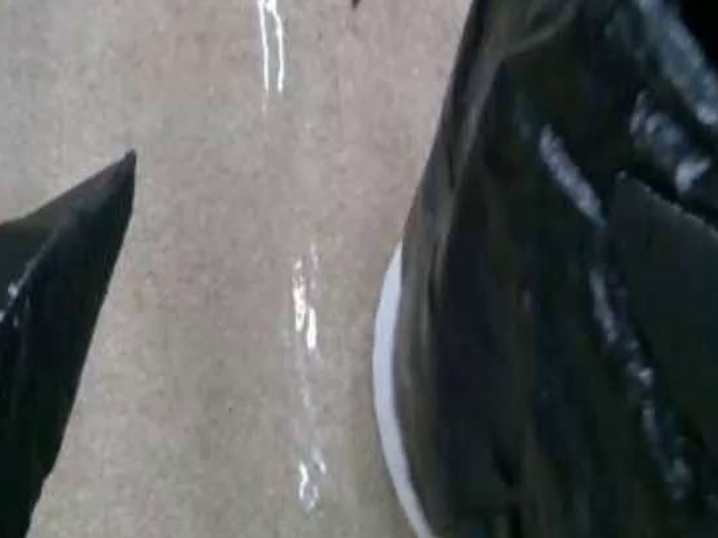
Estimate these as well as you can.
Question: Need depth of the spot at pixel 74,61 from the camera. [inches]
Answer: Roughly 16.6 in.

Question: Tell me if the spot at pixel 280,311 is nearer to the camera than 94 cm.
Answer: Yes.

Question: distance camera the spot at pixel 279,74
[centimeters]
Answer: Roughly 44.4 cm.

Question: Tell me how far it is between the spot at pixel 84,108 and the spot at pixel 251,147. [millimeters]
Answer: Roughly 113 mm.

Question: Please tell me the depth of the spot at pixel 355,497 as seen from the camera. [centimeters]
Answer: Roughly 39.3 cm.

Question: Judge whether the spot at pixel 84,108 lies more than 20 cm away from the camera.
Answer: Yes.

